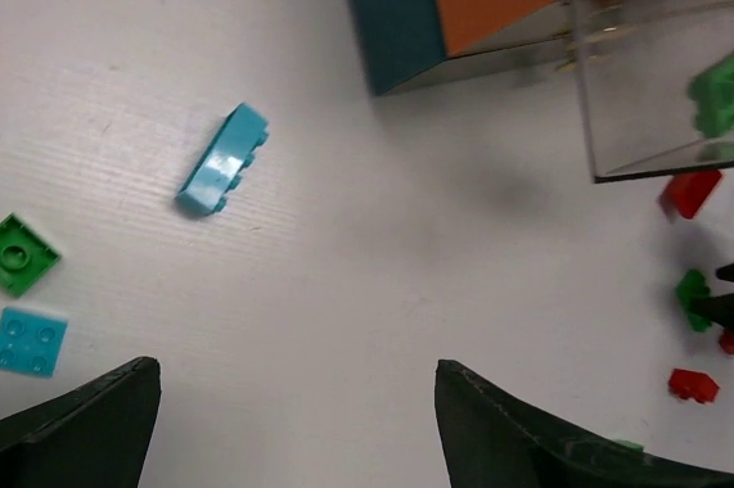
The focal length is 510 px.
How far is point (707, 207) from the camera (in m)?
0.533
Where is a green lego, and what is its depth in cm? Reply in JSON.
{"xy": [12, 256], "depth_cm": 26.3}
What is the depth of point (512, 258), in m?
0.427
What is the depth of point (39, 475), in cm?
8.5
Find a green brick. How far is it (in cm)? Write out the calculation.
Location: (712, 86)
Edge pixels: (711, 67), (711, 138)
Size in pixels = 138 − 67 = 71 px
Actual size ≈ 3.5 cm
Distance = focal length × actual size / size in pixels = 510 × 3.5 / 71 = 25.1 cm
